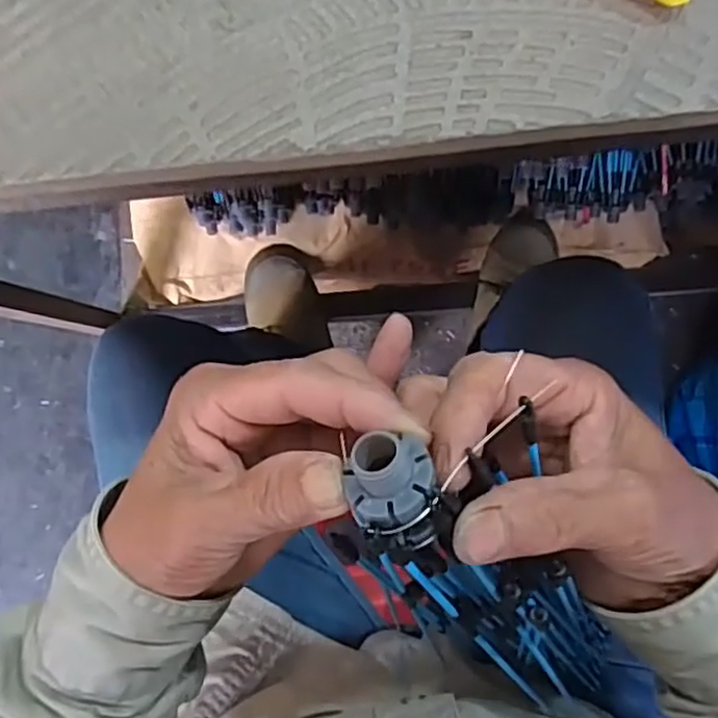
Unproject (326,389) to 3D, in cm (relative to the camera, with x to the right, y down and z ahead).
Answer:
(-0.9, 0.9, 20.4)

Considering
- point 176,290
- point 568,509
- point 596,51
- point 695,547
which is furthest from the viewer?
point 176,290

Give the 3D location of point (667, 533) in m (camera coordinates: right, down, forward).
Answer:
(0.092, 0.053, 0.210)

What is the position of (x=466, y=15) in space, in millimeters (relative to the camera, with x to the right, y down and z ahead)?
(42, -131, 287)

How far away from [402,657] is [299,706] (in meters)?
0.065

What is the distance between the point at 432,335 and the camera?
1.018 meters

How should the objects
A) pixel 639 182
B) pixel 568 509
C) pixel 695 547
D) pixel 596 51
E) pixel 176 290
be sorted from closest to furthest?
pixel 568 509, pixel 695 547, pixel 596 51, pixel 639 182, pixel 176 290

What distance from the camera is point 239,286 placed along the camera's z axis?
0.911 m

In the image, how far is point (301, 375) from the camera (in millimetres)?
209

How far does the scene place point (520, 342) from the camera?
0.530 meters

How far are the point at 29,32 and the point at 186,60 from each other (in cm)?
6.6

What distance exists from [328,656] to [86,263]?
2.633 ft

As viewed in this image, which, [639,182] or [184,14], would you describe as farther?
[639,182]

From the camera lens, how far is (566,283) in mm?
507

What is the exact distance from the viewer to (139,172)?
0.977ft

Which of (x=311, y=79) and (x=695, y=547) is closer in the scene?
(x=695, y=547)

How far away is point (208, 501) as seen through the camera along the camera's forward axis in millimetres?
211

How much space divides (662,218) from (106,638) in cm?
82.2

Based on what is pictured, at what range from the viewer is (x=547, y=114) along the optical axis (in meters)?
0.281

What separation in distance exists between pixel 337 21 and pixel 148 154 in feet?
0.297

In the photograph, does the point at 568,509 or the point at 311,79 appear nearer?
the point at 568,509

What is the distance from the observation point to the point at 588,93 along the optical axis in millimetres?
279

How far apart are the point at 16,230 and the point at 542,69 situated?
39.07 inches
